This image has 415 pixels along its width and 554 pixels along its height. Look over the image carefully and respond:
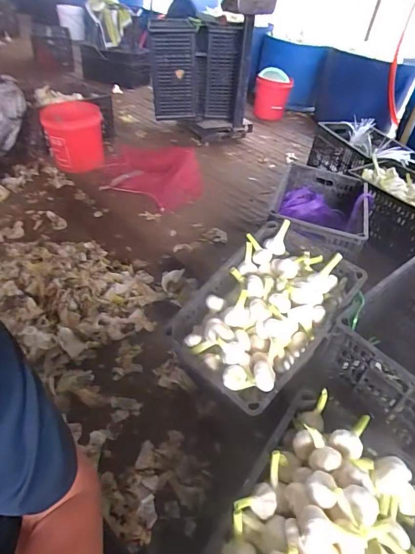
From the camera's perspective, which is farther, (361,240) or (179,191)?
(179,191)

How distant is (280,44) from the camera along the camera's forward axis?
86.08 inches

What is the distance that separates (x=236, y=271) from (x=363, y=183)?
68.7 cm

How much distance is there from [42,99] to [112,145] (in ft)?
1.14

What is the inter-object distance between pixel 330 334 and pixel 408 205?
68.9 cm

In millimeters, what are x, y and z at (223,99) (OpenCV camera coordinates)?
(79, -889, 1827)

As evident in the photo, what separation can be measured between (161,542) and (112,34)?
7.571 ft

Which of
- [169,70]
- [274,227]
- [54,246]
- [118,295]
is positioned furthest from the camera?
[169,70]

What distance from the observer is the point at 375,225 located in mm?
1349

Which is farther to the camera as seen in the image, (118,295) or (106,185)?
(106,185)

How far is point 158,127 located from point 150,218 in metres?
0.82

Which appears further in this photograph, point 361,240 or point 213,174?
point 213,174

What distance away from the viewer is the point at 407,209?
48.44 inches

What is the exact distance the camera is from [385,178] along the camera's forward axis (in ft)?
4.39

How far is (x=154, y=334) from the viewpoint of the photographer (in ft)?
3.63

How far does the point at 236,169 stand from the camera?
1.75 m

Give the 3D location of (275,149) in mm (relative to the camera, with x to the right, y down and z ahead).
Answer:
(360, -677, 1942)

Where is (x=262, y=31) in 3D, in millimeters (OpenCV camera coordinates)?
(342, -1516, 2250)

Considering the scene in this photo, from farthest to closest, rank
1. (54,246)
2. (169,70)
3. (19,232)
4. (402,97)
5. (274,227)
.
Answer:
(402,97)
(169,70)
(19,232)
(54,246)
(274,227)

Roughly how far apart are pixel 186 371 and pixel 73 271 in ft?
1.51

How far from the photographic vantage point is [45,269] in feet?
3.61

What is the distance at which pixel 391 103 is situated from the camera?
2.20 meters

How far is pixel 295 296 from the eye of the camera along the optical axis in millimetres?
849
